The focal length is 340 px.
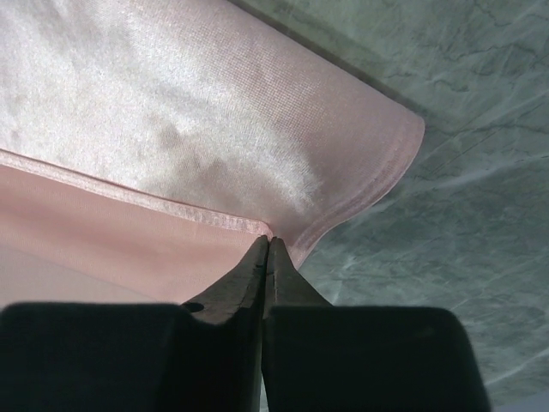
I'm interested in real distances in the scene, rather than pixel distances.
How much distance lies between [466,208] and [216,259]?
115 mm

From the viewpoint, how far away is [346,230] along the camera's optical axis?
150 mm

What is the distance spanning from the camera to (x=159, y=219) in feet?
0.523

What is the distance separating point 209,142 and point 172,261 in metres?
0.076

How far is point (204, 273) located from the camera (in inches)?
6.93

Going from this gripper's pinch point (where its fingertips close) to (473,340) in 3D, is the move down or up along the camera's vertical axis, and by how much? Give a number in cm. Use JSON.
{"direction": "down", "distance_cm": 5.9}

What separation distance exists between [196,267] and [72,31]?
0.113m

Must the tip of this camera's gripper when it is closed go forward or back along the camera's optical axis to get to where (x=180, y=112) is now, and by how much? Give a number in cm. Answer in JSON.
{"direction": "back", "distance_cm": 2.8}

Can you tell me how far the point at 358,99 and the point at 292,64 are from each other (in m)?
0.024

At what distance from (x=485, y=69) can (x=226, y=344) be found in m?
0.105

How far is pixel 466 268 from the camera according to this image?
0.506 feet

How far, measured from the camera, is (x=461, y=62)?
99 millimetres

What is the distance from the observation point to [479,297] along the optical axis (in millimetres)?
166

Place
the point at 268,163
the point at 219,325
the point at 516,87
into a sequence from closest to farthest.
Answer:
the point at 219,325 < the point at 516,87 < the point at 268,163

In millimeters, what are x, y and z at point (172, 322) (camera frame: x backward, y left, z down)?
(-33, 11, 12)

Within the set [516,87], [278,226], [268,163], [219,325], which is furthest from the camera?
[278,226]

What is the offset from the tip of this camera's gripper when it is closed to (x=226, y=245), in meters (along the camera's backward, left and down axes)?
(-0.014, 0.021, 0.002)

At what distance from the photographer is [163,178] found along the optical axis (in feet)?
0.470

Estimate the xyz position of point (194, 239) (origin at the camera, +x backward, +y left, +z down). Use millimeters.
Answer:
(-164, 42, 17)

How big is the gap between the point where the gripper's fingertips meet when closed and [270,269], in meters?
0.044

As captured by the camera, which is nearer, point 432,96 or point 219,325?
point 219,325

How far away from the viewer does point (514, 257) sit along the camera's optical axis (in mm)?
146

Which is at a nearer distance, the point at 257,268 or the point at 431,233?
the point at 257,268

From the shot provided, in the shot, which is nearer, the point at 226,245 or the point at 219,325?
the point at 219,325

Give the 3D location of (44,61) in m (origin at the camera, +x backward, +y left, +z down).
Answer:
(-0.118, 0.084, -0.050)

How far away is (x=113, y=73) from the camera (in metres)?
0.116

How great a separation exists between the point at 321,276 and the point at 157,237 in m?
0.084
